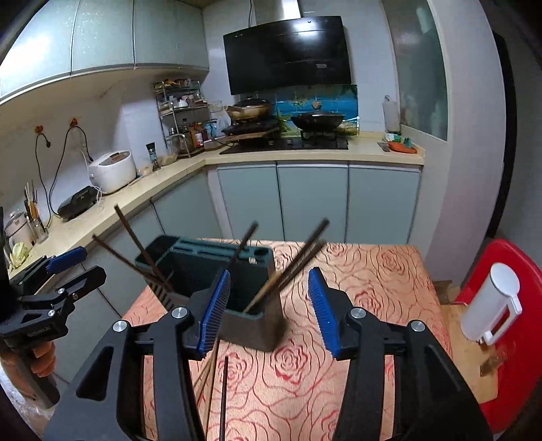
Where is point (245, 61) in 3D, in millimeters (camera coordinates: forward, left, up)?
(1133, 167, 1128)

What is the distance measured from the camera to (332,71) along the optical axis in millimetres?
1030

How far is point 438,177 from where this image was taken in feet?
2.044

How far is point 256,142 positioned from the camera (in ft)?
4.265

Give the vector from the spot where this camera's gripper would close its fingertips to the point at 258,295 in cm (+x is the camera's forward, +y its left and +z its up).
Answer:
(10.4, 1.4, -4.8)

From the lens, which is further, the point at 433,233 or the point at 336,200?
the point at 336,200

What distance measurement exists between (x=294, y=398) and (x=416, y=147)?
113.1 centimetres

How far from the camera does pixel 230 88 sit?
1280mm

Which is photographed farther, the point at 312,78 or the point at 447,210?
the point at 312,78

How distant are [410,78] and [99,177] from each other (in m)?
1.784

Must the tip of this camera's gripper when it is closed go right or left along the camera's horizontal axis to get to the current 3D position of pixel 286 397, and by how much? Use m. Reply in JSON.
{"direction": "right", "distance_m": 0.024}

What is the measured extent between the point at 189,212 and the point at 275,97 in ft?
3.344

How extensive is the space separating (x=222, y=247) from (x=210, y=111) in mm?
1626

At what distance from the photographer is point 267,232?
129.6cm

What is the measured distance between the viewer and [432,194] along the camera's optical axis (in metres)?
0.686

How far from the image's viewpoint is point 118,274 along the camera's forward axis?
25.89 inches

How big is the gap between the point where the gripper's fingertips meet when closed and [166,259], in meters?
0.214

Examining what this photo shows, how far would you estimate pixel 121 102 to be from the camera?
0.868 metres

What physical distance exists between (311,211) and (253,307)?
92.2cm

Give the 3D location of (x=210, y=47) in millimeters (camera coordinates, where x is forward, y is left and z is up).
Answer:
(1211, 483, 1436)

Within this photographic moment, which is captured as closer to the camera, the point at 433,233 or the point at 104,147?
the point at 433,233

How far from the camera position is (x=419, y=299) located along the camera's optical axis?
0.309m

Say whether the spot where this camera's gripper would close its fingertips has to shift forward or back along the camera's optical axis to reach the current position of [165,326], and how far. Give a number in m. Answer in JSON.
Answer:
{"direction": "back", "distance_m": 0.063}

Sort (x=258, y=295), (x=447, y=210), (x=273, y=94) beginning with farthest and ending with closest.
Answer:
1. (x=273, y=94)
2. (x=447, y=210)
3. (x=258, y=295)

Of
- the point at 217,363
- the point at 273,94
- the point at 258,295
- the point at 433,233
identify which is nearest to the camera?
the point at 258,295

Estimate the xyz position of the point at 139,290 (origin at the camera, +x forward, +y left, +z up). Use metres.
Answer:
(0.761, 0.575, -0.300)

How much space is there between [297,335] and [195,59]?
176.3cm
